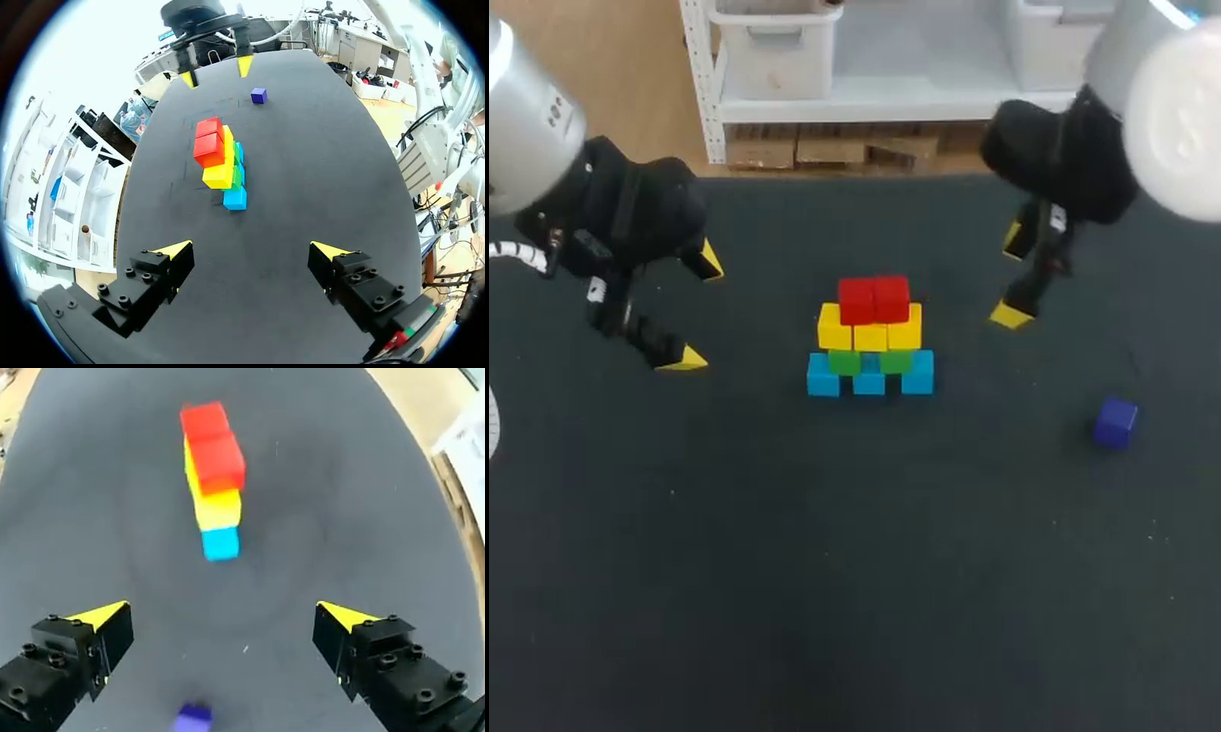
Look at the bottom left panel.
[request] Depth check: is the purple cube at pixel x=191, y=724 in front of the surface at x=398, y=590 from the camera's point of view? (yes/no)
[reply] yes
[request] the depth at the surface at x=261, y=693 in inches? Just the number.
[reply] 8.7
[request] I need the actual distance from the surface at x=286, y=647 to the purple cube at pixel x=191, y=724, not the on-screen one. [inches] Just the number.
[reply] 4.6
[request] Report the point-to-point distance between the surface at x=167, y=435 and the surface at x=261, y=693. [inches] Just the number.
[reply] 12.4
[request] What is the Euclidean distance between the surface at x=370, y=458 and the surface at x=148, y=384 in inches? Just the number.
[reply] 13.8
